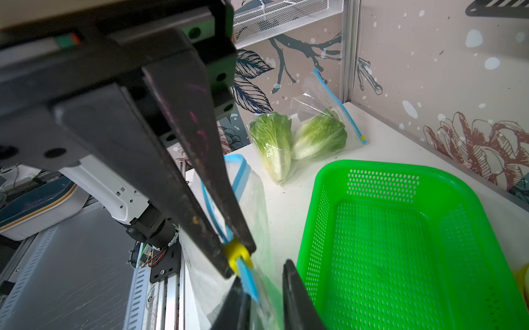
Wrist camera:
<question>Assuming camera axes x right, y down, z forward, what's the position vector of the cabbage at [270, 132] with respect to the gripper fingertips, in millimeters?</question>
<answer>[15, -130, 417]</answer>
